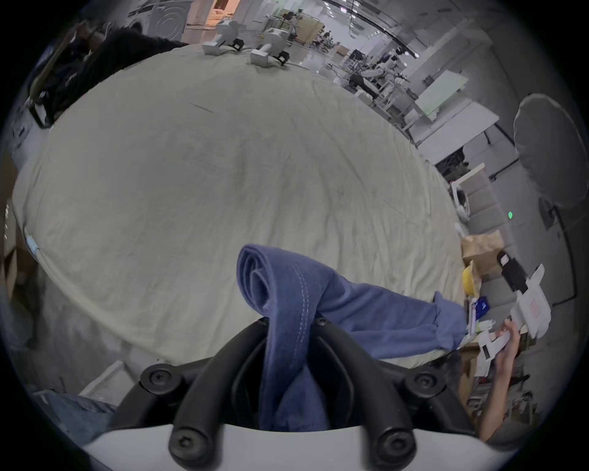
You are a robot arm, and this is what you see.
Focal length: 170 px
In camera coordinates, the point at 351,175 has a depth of 34.2 cm.
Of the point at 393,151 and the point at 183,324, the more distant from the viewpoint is the point at 393,151.
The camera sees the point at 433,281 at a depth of 37.4 cm.
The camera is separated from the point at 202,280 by 15.5 cm.
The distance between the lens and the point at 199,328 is 13.7 cm.
